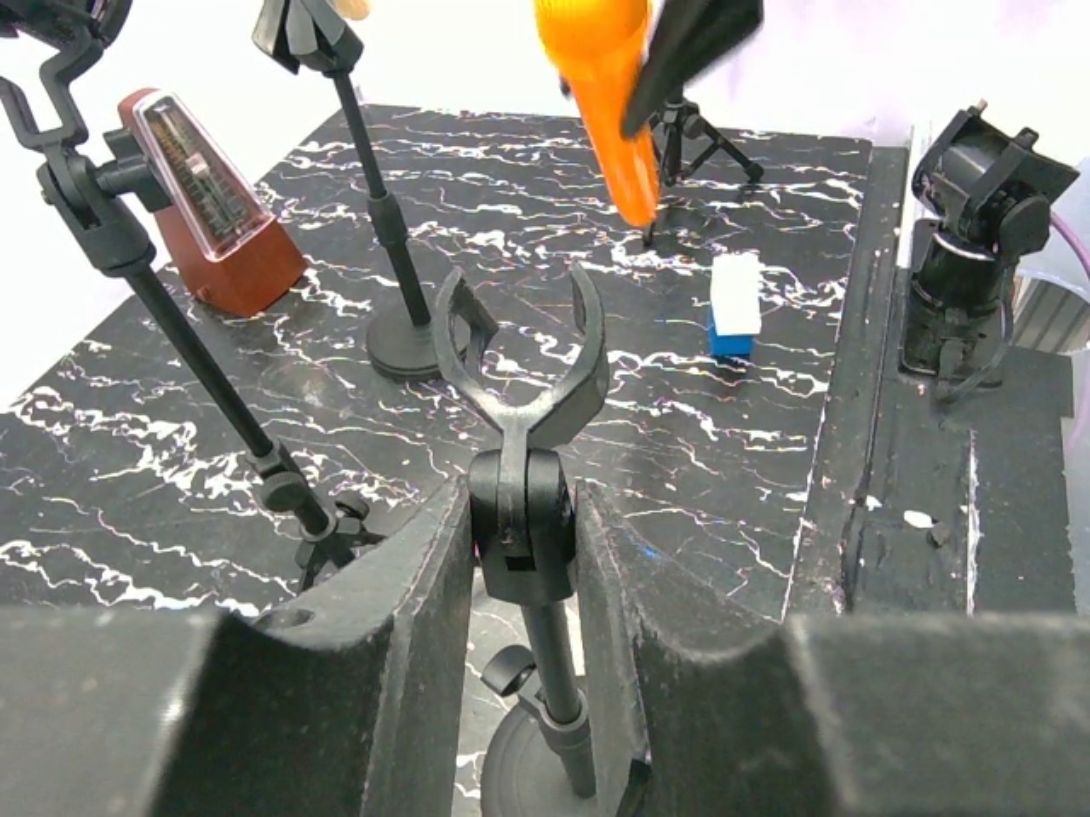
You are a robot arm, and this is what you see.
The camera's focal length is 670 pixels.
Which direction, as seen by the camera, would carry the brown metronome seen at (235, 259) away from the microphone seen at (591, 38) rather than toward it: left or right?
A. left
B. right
A
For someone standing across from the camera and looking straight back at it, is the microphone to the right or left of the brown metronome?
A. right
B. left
B
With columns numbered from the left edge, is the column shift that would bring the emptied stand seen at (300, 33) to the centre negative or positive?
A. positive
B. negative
A
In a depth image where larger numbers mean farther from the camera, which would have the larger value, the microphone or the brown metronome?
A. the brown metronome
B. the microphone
A
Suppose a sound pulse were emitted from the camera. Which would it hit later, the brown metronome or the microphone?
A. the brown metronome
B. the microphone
A
